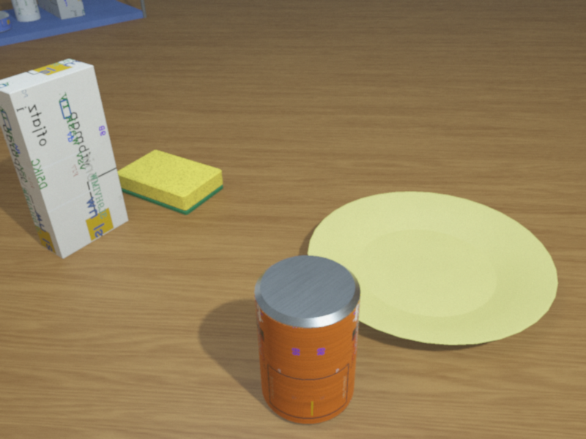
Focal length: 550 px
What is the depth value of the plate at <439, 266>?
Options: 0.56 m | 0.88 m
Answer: 0.56 m
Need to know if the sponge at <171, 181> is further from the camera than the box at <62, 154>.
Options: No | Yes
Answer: Yes
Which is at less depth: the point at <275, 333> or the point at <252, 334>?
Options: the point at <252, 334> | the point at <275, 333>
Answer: the point at <275, 333>
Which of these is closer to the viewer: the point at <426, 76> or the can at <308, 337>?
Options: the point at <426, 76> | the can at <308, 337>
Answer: the can at <308, 337>
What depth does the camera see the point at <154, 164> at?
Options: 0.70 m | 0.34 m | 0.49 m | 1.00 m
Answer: 0.70 m
